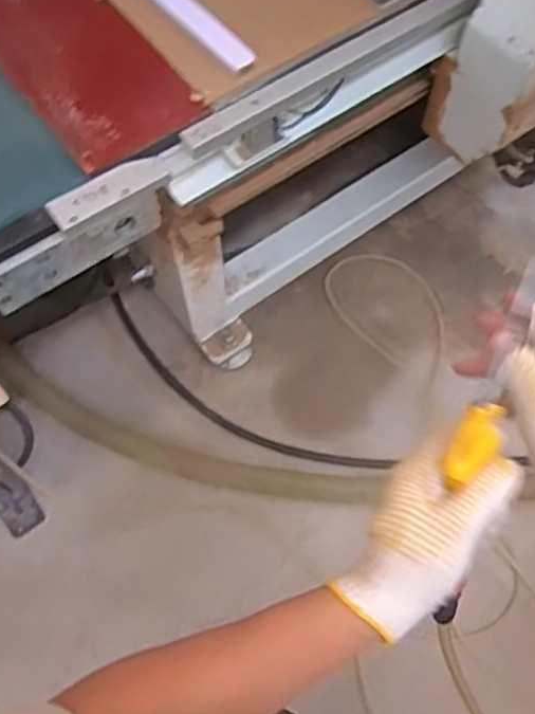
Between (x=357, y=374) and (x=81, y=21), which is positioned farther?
(x=357, y=374)

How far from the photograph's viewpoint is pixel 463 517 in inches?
16.77

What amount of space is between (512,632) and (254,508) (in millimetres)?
624

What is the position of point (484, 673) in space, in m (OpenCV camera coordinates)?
(0.476, 0.689, 1.442)

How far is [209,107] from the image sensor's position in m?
1.063

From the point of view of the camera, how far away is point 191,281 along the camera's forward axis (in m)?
1.421

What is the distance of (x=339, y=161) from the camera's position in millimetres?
1867

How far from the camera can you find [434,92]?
1.330m

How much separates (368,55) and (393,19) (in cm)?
7.3

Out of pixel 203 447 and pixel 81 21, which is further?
pixel 203 447

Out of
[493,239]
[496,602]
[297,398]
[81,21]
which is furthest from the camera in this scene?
[493,239]

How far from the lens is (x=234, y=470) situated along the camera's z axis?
5.145 ft

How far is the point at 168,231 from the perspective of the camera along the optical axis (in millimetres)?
1272

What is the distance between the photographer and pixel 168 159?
3.541 feet

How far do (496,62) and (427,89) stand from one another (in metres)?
0.190

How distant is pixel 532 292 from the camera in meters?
1.779

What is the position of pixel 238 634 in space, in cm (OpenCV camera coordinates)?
(-1.8, 18.4, 44.9)

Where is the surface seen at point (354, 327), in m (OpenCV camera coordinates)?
(0.222, -0.075, 1.676)

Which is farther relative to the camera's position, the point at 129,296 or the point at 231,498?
the point at 129,296

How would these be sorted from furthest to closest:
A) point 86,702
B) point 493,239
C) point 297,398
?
point 493,239
point 297,398
point 86,702

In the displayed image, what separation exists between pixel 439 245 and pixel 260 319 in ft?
1.808

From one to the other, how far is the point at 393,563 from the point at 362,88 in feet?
3.312

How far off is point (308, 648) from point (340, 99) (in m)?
1.009
